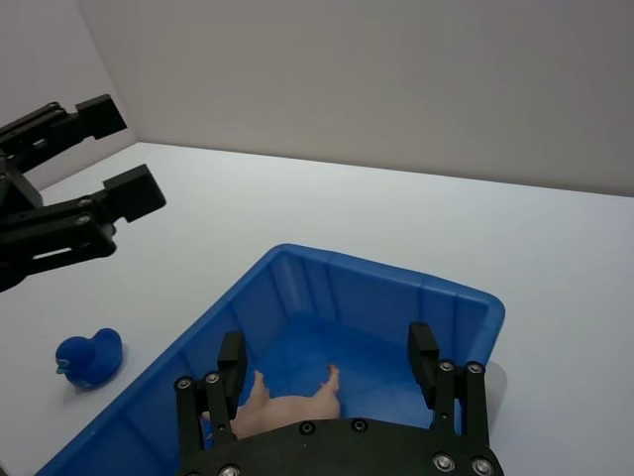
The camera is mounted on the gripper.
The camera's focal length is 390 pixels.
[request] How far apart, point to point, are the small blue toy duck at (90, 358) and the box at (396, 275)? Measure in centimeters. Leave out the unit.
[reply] 25.9
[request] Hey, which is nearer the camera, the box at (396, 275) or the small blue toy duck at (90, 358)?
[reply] box
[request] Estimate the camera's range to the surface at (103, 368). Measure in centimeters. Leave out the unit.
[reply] 33.1
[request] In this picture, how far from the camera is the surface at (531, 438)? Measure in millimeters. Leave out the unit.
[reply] 235
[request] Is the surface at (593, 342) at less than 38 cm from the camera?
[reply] yep
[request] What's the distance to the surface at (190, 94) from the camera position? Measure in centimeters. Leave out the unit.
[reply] 66.7
